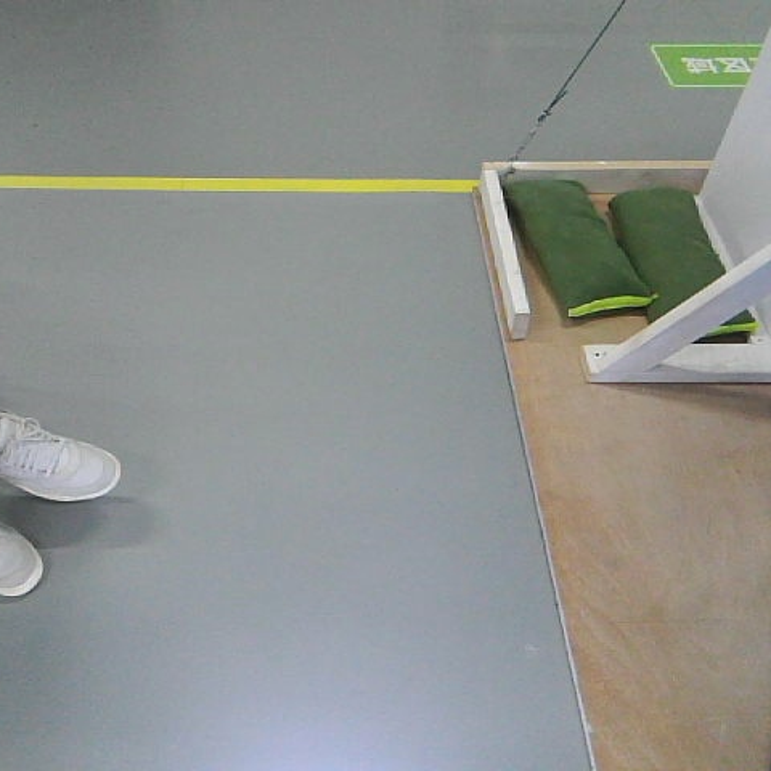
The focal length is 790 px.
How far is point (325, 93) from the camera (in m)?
2.561
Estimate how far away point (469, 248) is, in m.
1.923
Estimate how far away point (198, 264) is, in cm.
194.3
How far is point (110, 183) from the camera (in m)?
2.148
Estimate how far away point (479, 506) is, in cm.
147.6
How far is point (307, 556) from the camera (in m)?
1.412
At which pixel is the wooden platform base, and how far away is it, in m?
(672, 501), 1.469 m
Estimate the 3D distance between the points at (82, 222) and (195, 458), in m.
0.835
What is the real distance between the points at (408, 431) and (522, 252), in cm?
57.5
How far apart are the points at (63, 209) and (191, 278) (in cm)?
46.2
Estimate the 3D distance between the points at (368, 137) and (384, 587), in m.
1.429
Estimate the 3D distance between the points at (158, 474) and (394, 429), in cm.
47.4
